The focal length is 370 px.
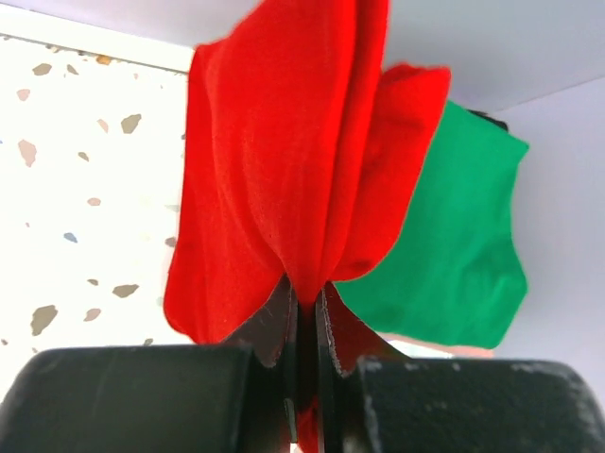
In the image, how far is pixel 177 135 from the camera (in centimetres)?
31.2

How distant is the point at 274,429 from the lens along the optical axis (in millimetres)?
57

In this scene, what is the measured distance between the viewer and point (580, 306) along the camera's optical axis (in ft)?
1.167

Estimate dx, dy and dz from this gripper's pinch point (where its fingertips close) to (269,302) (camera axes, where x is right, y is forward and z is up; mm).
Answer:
(-10, -44, -2)

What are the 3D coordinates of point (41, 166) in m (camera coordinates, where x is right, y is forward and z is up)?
(-0.200, 0.273, 0.049)

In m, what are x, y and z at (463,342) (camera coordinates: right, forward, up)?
(0.124, 0.298, -0.089)

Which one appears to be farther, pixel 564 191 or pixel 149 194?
pixel 564 191

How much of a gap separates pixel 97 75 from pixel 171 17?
2.92 inches

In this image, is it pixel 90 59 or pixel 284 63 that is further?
pixel 90 59

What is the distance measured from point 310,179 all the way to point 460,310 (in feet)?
0.741

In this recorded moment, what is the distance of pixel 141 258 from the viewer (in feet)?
0.996

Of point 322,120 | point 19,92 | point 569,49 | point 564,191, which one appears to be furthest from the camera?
point 564,191

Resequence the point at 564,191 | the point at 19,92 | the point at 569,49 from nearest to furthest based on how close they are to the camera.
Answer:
the point at 19,92
the point at 569,49
the point at 564,191

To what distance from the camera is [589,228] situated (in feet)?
1.161

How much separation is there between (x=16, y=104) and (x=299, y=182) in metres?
0.268

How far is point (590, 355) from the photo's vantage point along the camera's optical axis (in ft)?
1.133

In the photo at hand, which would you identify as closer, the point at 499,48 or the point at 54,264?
the point at 54,264

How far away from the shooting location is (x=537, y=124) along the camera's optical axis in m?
0.407

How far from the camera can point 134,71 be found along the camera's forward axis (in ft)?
0.974

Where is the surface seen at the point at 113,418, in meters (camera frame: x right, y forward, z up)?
(-0.016, 0.030, -0.015)

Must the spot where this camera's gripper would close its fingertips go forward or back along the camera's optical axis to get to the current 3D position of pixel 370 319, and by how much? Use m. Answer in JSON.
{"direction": "forward", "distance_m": 0.135}

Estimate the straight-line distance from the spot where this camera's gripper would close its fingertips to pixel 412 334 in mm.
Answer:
177

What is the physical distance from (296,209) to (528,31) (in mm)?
278

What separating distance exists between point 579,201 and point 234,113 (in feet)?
1.222

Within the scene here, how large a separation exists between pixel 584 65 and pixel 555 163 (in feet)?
0.318

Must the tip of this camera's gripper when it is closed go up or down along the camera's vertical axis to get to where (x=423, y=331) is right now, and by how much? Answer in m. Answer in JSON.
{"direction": "down", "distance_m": 0.060}

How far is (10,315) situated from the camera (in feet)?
0.882
